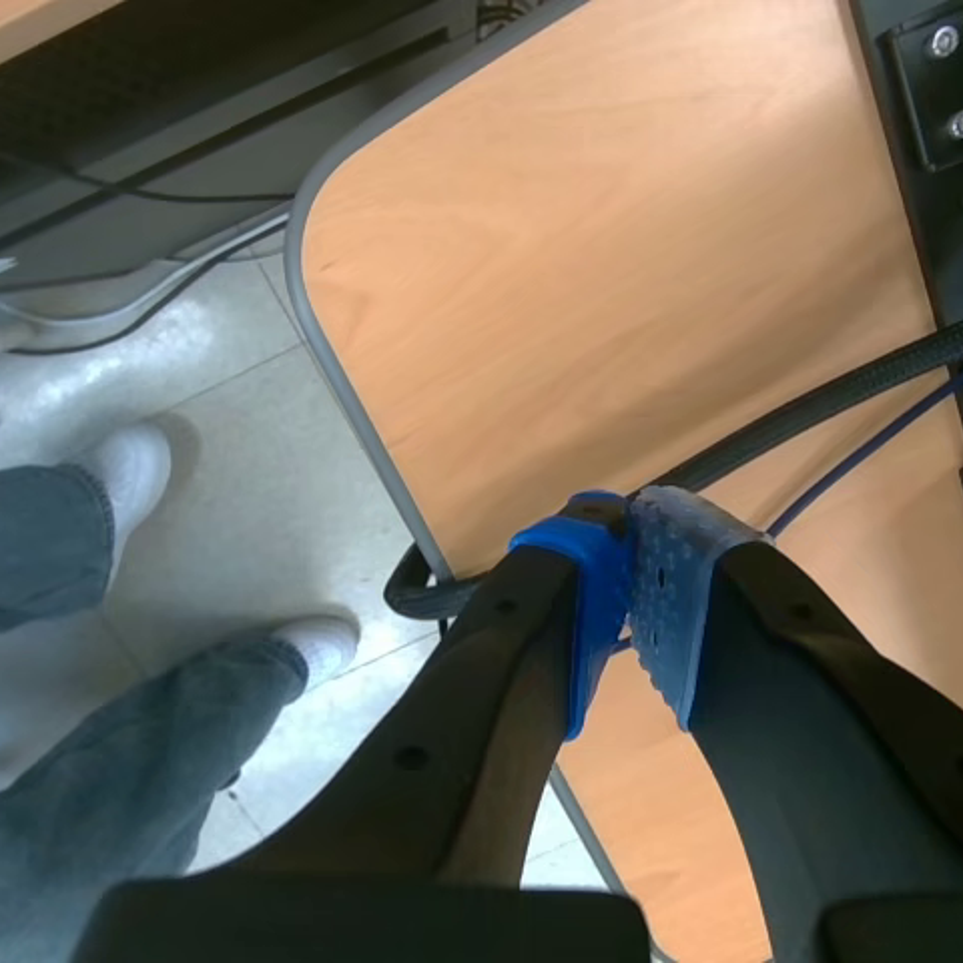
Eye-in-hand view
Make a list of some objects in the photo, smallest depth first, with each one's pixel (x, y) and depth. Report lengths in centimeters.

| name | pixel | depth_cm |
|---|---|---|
| white shoe | [131, 464] | 92.1 |
| white shoe | [328, 645] | 107.1 |

